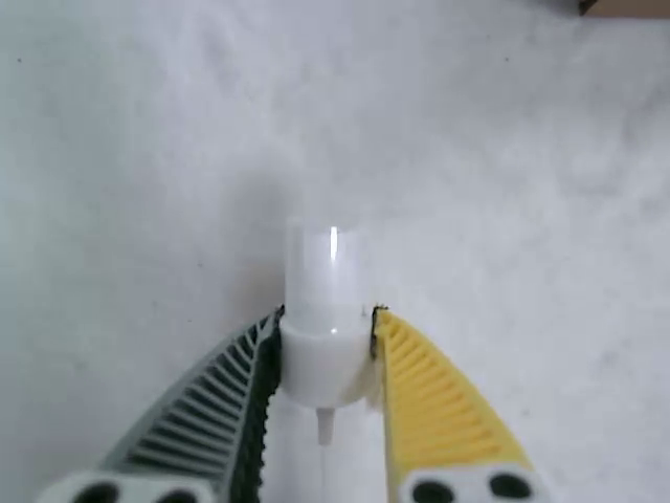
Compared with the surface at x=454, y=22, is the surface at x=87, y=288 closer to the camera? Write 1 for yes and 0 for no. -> 0
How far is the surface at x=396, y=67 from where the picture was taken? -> about 13.5 cm
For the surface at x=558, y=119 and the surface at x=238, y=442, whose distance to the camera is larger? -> the surface at x=558, y=119
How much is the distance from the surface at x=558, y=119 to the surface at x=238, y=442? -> about 11.4 cm
